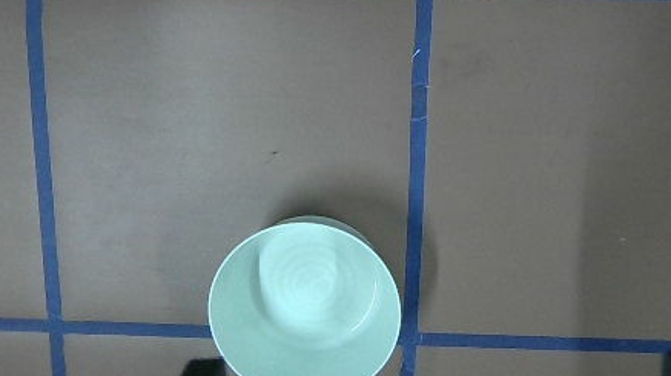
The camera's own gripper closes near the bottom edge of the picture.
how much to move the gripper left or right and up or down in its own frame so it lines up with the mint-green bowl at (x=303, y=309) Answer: The gripper should go 7.0 centimetres to the left and 11.1 centimetres down.
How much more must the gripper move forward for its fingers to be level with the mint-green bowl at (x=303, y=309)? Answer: 31.6 centimetres forward.
